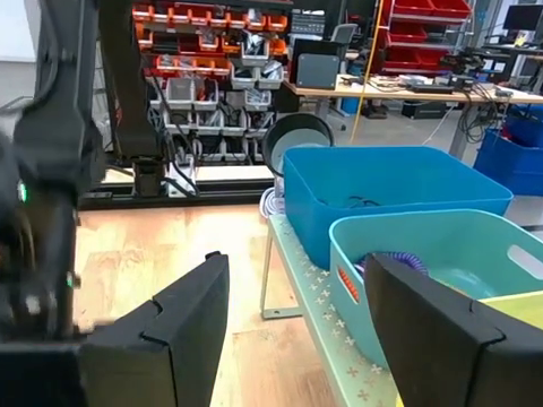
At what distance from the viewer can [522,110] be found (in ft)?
9.281

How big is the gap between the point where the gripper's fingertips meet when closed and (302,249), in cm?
23.6

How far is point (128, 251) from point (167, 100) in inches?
70.16

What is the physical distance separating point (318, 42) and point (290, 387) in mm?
2088

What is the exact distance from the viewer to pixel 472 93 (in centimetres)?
244.3

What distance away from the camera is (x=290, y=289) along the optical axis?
0.493m

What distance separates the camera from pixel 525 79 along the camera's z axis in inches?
199.03

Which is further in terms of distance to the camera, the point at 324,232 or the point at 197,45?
the point at 197,45

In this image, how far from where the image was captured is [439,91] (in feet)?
7.913

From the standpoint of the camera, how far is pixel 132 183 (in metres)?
0.695

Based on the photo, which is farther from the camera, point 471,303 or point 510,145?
point 510,145

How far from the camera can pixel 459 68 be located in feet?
9.651

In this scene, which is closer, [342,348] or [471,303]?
[471,303]

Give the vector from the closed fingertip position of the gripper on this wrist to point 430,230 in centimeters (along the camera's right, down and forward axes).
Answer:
(12.2, 0.3, 19.2)

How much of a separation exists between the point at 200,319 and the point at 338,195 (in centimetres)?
34.7

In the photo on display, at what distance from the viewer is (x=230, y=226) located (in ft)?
2.047

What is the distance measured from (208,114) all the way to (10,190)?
6.816 feet

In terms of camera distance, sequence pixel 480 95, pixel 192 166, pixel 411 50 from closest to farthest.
1. pixel 192 166
2. pixel 480 95
3. pixel 411 50

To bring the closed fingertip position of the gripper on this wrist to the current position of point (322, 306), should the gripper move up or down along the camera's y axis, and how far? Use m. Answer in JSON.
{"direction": "down", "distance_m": 0.060}

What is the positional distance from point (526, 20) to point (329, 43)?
4.021 metres

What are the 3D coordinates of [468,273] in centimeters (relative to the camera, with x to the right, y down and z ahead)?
(16.8, 6.0, 31.5)

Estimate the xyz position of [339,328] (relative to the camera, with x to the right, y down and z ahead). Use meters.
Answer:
(0.048, 0.089, 0.261)

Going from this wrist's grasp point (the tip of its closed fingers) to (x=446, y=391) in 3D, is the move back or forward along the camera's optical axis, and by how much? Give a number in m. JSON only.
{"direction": "back", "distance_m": 0.042}

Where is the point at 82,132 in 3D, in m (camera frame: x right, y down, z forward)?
(-0.165, -0.061, 0.311)

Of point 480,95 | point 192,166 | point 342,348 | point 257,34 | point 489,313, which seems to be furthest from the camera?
point 480,95

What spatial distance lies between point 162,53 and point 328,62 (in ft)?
3.190

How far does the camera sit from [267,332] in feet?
1.393
